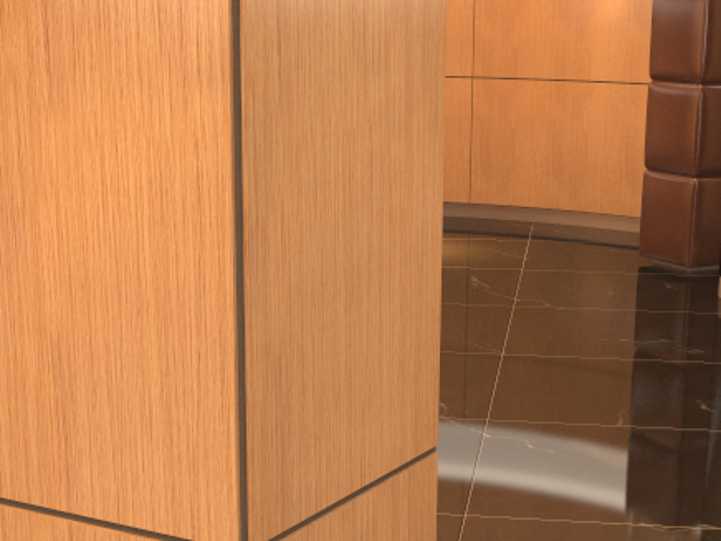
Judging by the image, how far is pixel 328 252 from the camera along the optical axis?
1.45 metres

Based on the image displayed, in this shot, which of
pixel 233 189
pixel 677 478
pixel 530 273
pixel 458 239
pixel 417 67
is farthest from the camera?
pixel 458 239

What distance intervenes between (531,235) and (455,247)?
0.69m

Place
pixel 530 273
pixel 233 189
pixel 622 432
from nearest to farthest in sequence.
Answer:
pixel 233 189 < pixel 622 432 < pixel 530 273

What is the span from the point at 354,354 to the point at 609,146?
26.6 ft

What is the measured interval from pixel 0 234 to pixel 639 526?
2.98 meters

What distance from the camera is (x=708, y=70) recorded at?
7.78m

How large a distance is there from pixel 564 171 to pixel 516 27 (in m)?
0.97

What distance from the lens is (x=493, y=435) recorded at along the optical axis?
16.3ft

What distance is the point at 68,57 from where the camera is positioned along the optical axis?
1.38m

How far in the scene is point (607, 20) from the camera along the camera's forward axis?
9293 mm

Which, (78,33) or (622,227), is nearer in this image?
(78,33)

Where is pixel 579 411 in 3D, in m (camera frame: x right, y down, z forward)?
(0.79, 0.51, 5.28)

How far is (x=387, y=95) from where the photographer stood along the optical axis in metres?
1.52

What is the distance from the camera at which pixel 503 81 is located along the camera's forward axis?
31.9 ft

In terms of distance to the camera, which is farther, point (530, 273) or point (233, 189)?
point (530, 273)

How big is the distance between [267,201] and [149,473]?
294 millimetres

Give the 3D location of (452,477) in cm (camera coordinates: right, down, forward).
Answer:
(29, 64, 453)

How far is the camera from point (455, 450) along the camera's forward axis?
4801mm

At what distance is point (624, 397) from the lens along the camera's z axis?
17.9ft

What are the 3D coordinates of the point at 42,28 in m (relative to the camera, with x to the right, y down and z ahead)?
(-0.30, -0.22, 1.39)

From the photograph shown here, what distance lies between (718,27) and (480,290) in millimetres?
1870
